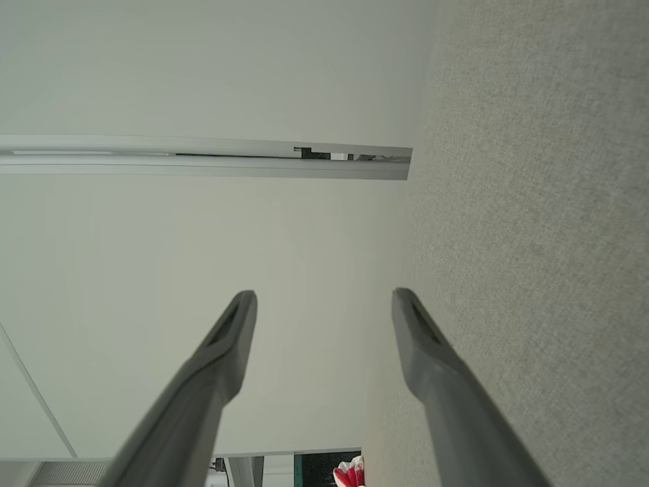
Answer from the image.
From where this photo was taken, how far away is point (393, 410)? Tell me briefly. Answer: Point (393, 410) lies at roughly 37.3 centimeters from the camera.
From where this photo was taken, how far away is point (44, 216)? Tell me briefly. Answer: Point (44, 216) lies at roughly 70.0 centimeters from the camera.
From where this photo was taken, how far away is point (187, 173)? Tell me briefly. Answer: Point (187, 173) lies at roughly 69.0 centimeters from the camera.
